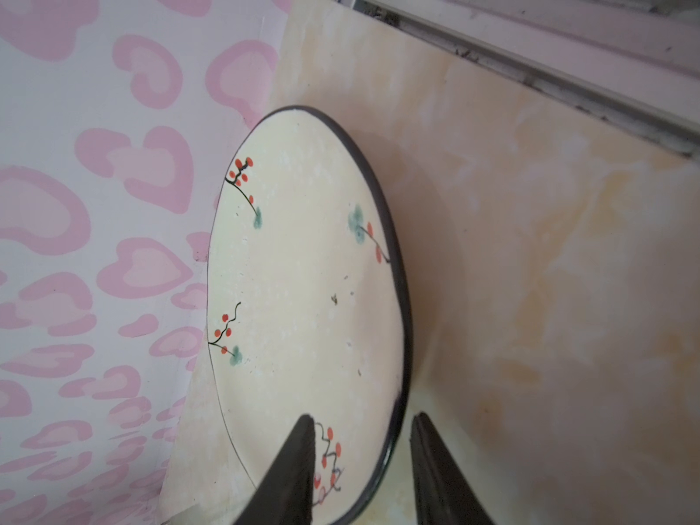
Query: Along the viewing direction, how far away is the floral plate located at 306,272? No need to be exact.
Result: Roughly 6 in.
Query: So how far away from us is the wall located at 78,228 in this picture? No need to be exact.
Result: Estimated at 9 in.
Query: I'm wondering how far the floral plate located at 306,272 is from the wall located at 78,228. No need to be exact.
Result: 8 in or so.
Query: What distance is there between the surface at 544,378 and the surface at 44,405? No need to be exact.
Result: Close to 19 in.
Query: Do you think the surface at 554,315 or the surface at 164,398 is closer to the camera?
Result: It looks like the surface at 554,315 is nearer.
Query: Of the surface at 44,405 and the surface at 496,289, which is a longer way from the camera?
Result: Looks like the surface at 44,405.
